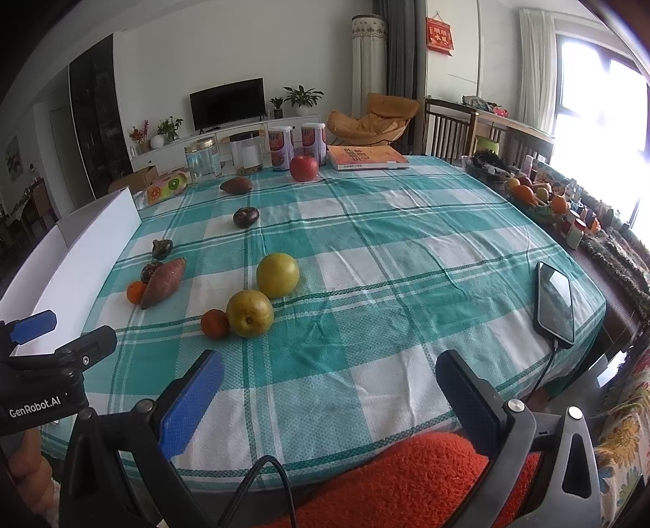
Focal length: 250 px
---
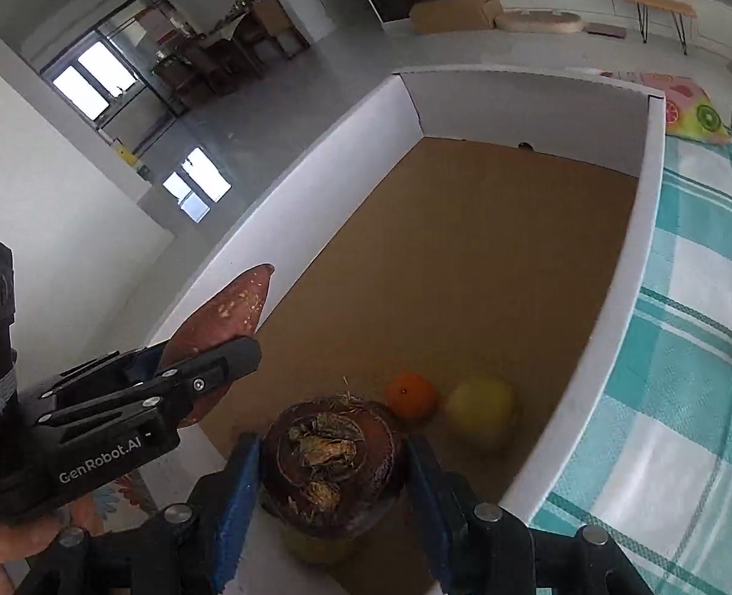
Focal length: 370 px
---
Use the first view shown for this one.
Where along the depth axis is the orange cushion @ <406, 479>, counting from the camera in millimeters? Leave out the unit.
119
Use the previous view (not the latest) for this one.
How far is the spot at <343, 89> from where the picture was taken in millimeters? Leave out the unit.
2321
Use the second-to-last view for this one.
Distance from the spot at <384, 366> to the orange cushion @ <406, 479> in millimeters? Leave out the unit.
113
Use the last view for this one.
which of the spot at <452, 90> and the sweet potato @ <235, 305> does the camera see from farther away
spot at <452, 90>
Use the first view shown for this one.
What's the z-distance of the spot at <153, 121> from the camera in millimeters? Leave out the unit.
1969
